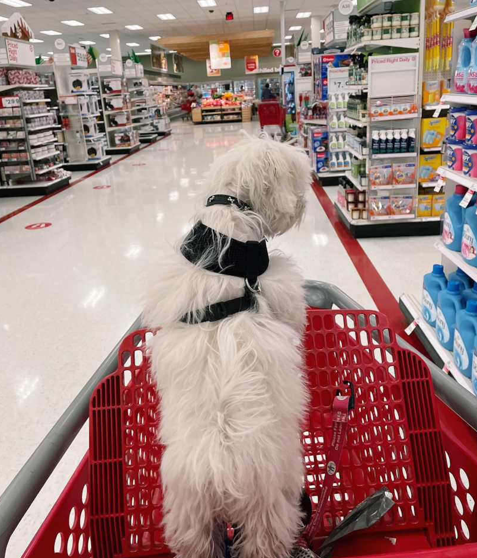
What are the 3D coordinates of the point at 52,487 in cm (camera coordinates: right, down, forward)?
(-79, 89, 201)

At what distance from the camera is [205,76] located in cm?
3261

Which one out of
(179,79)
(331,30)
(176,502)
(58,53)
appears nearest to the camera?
(176,502)

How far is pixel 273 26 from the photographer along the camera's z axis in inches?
847

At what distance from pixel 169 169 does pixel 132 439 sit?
9.62 metres

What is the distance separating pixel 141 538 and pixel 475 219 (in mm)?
2014

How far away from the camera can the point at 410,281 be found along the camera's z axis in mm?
3791

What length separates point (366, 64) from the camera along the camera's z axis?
15.3 feet

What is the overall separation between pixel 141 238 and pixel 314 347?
4424mm

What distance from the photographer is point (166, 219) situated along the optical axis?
6295mm

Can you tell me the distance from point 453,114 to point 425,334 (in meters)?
1.24

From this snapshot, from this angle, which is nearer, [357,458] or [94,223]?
[357,458]

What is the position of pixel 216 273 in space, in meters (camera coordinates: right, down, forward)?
(-0.05, -0.01, 1.11)

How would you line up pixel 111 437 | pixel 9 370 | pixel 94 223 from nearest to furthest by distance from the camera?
pixel 111 437, pixel 9 370, pixel 94 223

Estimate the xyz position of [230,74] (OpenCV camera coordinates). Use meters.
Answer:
(-0.50, -13.24, 30.70)

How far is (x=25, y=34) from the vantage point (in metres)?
8.93

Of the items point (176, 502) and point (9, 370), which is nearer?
point (176, 502)

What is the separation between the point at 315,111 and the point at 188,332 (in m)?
7.71

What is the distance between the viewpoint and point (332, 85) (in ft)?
22.6

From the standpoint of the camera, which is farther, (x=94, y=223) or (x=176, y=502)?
(x=94, y=223)

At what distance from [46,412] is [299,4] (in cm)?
1685

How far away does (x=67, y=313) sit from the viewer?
366 cm

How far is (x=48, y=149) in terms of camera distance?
920 cm
